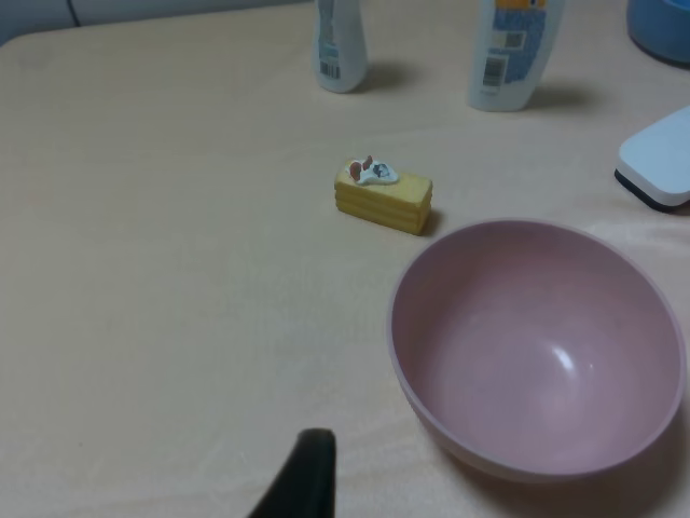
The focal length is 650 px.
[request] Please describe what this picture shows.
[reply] The picture shows a pale tabletop holding an empty pink bowl, a small yellow cake-like object with a white and reddish-brown top, two partly visible bottles, a white object with a dark base and part of a blue object, with a dark gripper tip at the lower edge.
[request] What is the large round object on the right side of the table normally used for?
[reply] It is normally used for holding or serving food.
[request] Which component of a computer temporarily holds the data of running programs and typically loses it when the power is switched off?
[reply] Random-access memory (RAM).
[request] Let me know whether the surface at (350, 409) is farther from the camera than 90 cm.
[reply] No
